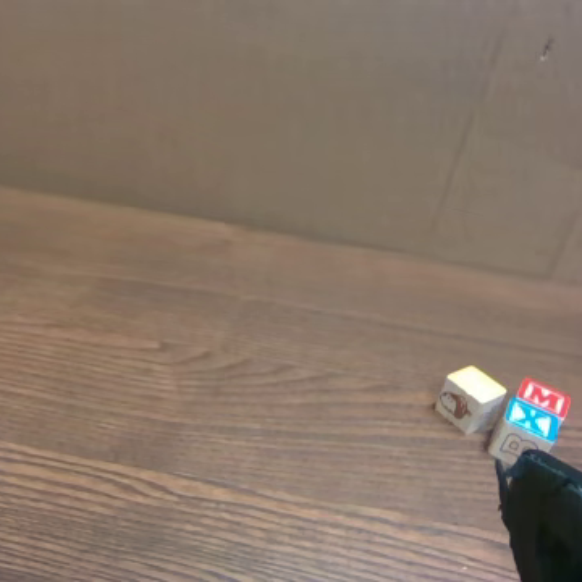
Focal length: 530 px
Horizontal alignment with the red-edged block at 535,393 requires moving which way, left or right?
right

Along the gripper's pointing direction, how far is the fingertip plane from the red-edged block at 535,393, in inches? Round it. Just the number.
9

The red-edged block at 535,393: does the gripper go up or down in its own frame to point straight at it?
down

